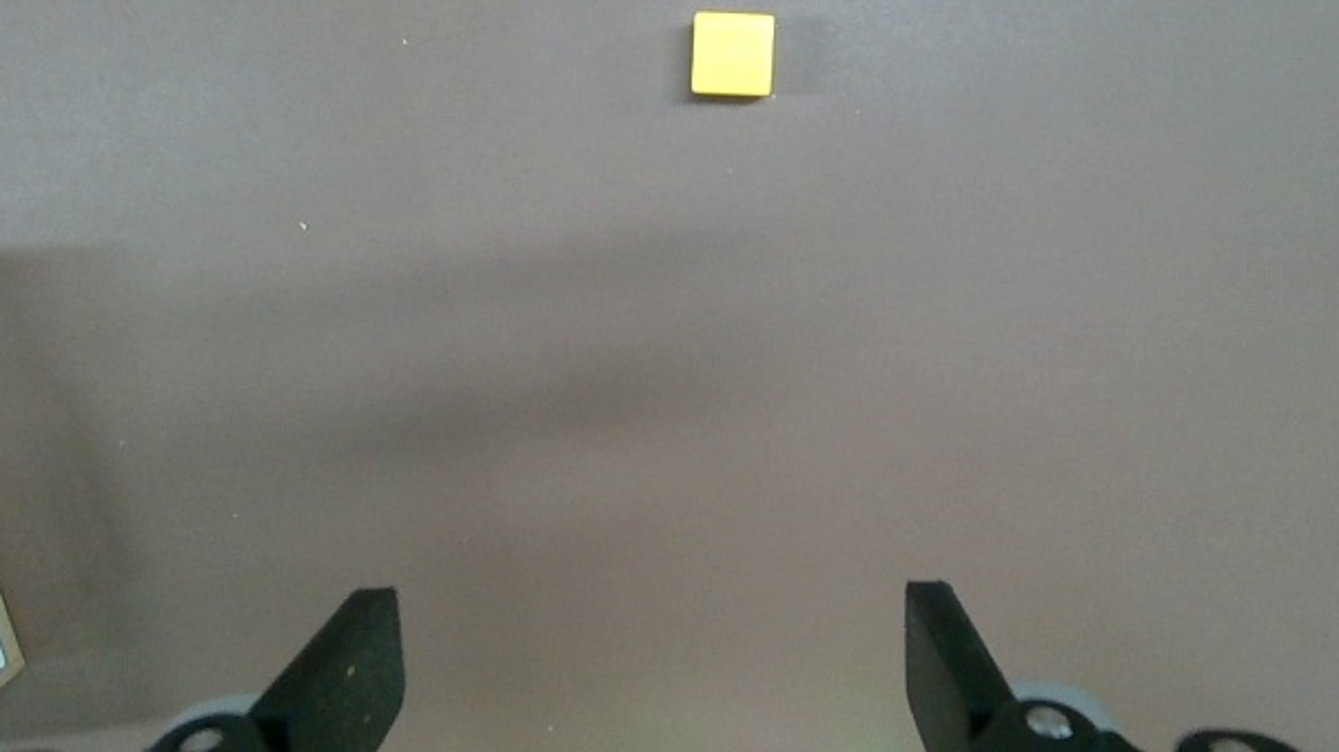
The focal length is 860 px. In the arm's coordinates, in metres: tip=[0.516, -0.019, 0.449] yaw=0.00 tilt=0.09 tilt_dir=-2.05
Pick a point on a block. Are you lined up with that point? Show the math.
Block: at (734, 56)
Going straight down, the gripper lands at: (715, 244)
Gap right in the picture ≈ 0.014 m
Gap up in the picture ≈ 0.127 m
Picture right, in the arm's axes = (cos(yaw), sin(yaw)) = (cos(0.00), sin(0.00)) = (1.000, 0.000)
Picture up, in the arm's axes = (-sin(yaw), cos(yaw)) = (0.000, 1.000)
Move = gap right × picture right + gap up × picture up = 0.014 × (1.000, 0.000) + 0.127 × (0.000, 1.000) = (0.014, 0.127) m
New position = tip + move = (0.516, -0.019) + (0.014, 0.127) = (0.530, 0.108) m
Distance to move = √(0.014² + 0.127²) = 0.128 m
Lined up (within 0.02 m)? 0.128 ≥ 0.02, so no
